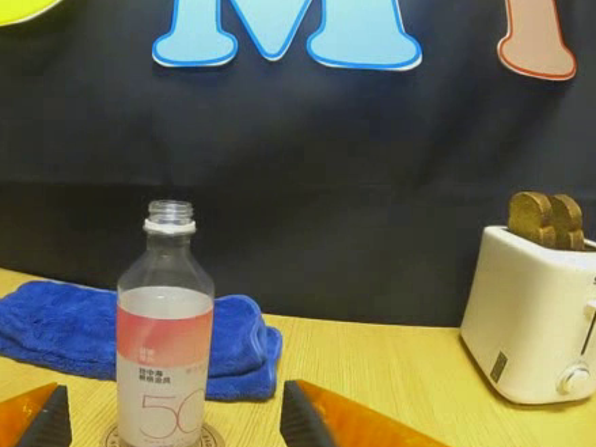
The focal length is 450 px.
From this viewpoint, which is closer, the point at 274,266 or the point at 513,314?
the point at 513,314

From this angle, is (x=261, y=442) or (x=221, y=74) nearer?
(x=261, y=442)

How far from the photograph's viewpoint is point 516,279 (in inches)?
15.38

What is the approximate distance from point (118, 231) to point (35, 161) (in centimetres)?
19.1

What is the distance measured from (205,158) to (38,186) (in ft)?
0.926

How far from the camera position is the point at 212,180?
57.4cm

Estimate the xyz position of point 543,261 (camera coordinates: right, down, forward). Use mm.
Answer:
(223, 39, 342)

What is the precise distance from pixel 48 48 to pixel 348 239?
22.06 inches

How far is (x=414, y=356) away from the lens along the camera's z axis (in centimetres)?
48.5

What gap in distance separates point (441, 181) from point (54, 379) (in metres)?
0.525

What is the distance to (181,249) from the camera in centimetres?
23.8

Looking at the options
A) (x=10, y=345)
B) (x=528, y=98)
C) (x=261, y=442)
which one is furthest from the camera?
(x=528, y=98)

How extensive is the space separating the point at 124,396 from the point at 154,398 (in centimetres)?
2.3

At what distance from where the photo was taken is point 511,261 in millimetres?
411

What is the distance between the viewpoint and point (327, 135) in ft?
1.823

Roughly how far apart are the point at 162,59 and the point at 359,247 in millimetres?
400

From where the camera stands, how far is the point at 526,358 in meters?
0.348

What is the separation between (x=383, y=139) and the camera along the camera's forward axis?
55.4cm

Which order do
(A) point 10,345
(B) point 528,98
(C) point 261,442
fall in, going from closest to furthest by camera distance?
1. (C) point 261,442
2. (A) point 10,345
3. (B) point 528,98

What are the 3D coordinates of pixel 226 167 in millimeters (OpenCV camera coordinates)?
(-95, -85, 570)

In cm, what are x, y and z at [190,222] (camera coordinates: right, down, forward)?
(-6.1, -0.1, 24.1)

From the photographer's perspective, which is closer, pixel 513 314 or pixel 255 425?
pixel 255 425

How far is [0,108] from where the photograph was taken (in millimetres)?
561
